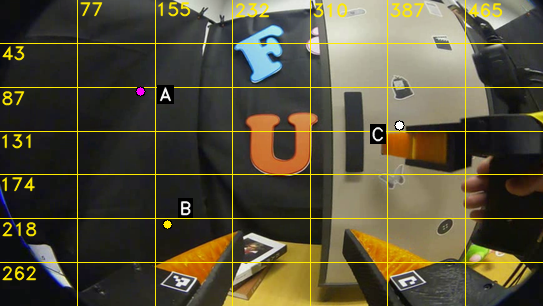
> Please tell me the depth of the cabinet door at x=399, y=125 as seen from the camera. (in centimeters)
It's 28.7 cm away.
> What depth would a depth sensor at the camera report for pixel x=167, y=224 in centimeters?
Depth: 78.4 cm.
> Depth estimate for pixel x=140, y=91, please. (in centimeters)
Pixel x=140, y=91 sits about 71.3 cm away.
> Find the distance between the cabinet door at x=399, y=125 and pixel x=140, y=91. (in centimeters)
Roughly 94.8 cm in a straight line.
